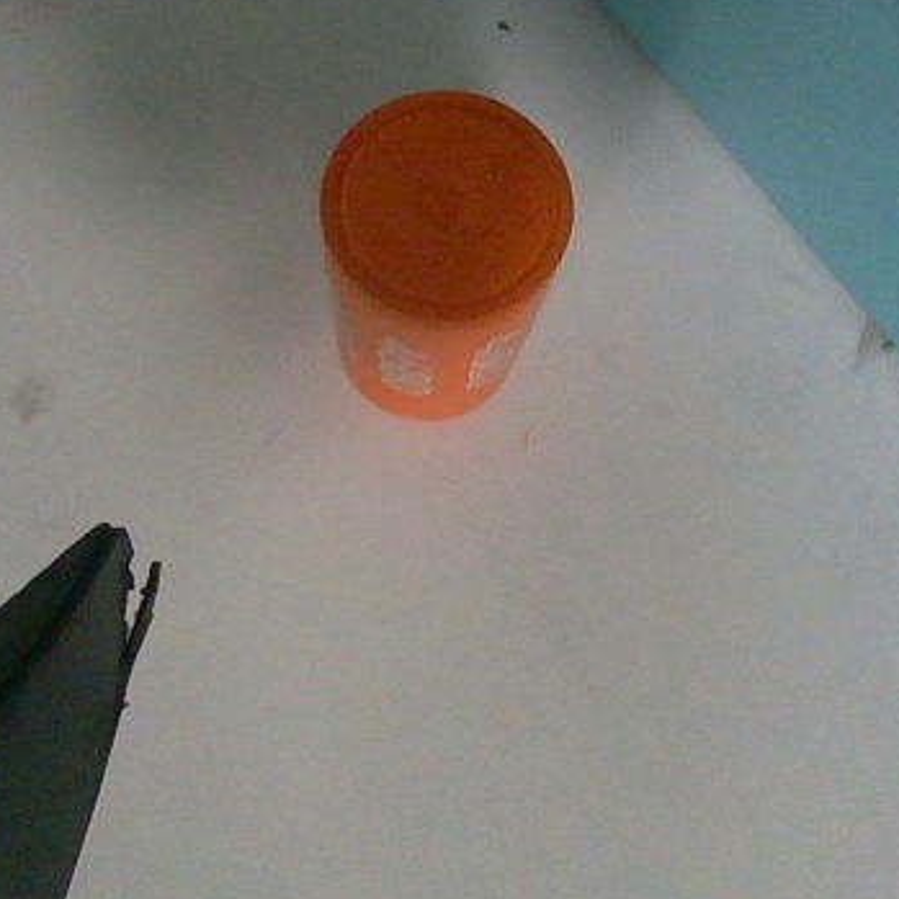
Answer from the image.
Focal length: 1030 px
### Still short of the orange cylinder after the jaws advance 200 millimeters straight ahead?
No

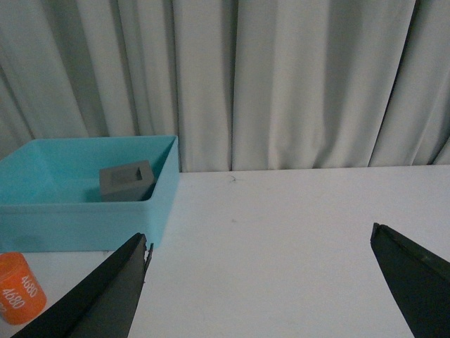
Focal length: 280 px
### Still short of the orange cylinder after the jaws advance 210 millimeters straight ahead?
No

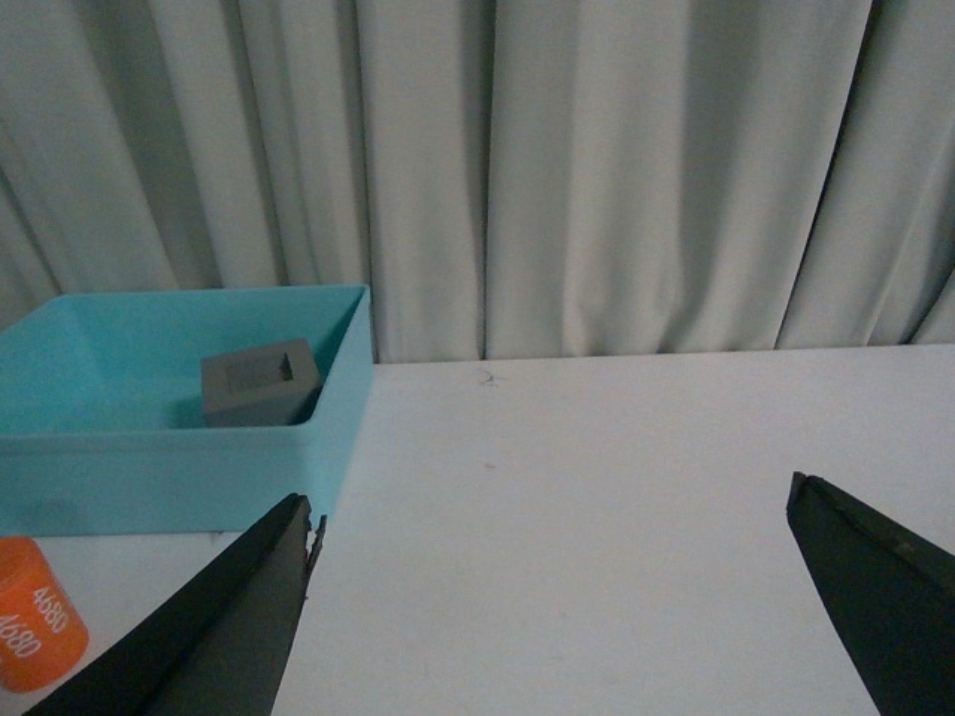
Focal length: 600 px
### Still short of the orange cylinder after the jaws advance 200 millimeters straight ahead?
No

